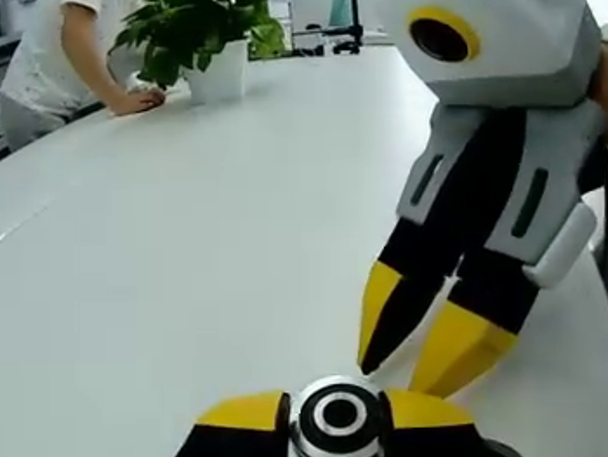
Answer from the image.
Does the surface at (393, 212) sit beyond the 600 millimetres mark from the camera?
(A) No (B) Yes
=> A
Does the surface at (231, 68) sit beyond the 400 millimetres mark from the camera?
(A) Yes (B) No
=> A
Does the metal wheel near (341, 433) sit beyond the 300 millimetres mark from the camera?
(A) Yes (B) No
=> B
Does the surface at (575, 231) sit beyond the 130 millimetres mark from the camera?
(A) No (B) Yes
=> A
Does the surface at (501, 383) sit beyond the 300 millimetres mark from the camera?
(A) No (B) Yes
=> A
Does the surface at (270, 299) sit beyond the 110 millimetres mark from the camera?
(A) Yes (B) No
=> A
